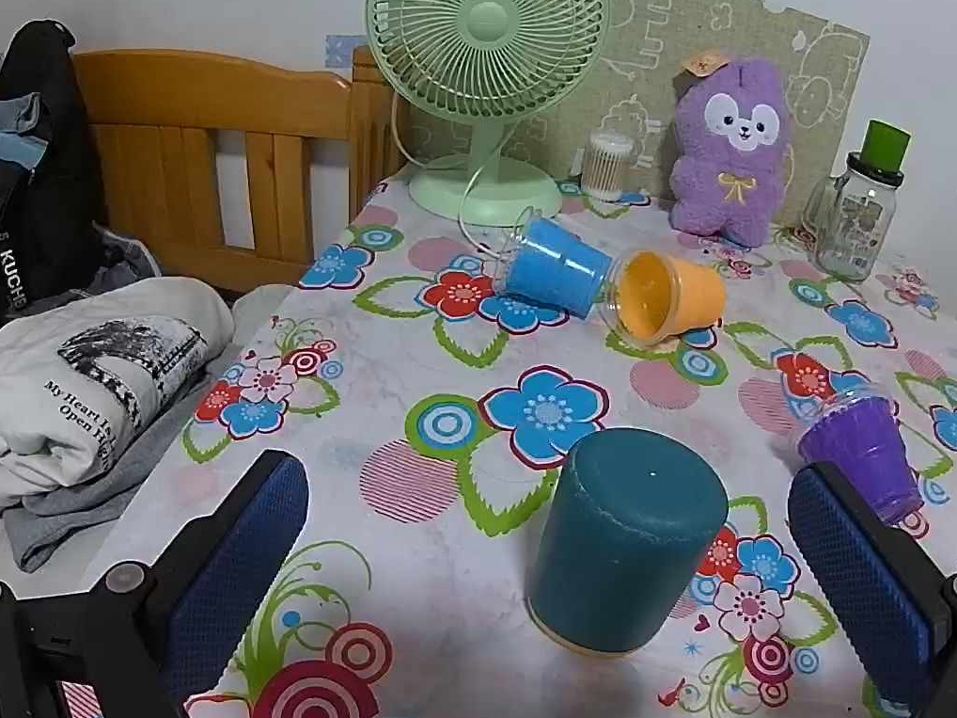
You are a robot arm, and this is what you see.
Input: With the green fan as the fixed target, is the orange cup at [666, 294] moved down or up in the image?
Output: up
Input: The blue cup at [555, 266] wider than 0.2m?
Output: no
Input: Should the orange cup at [666, 294] be slid right or left to be centred horizontally, assuming the camera doesn't move?
Output: left
